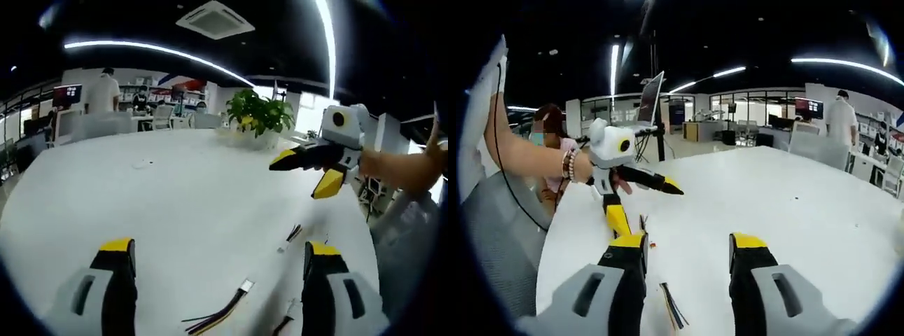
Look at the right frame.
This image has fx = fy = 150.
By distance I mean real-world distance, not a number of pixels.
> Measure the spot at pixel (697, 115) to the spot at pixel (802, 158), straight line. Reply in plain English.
The distance of the spot at pixel (697, 115) from the spot at pixel (802, 158) is about 5.11 meters.
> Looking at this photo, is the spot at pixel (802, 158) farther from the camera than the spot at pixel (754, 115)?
no
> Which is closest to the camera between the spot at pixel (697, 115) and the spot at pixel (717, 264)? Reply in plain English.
Checking the spot at pixel (697, 115) against the spot at pixel (717, 264), the one with less depth is the spot at pixel (717, 264).
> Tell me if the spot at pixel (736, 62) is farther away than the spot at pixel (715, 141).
no
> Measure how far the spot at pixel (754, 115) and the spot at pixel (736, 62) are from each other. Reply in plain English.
A string stretched from the spot at pixel (754, 115) to the spot at pixel (736, 62) would measure 2.40 meters.
